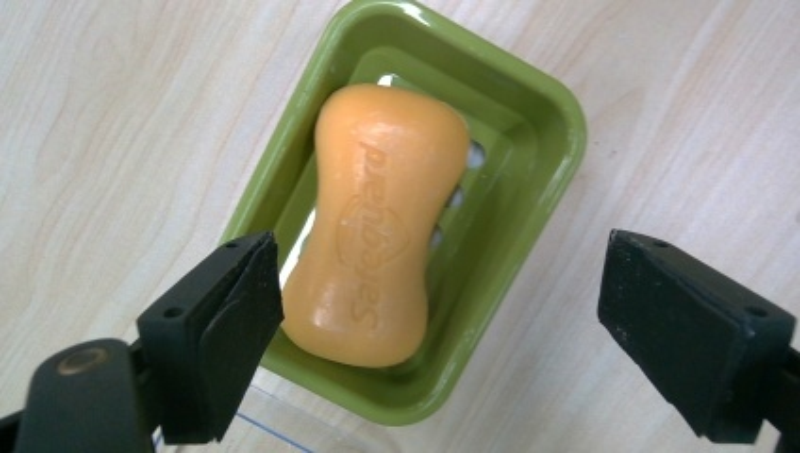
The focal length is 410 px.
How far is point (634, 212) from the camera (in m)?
0.17
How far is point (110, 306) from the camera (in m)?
0.17
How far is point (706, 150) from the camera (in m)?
0.17
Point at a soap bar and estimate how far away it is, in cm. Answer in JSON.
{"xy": [389, 134], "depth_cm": 12.3}
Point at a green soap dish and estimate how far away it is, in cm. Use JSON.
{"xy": [389, 44], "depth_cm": 14.6}
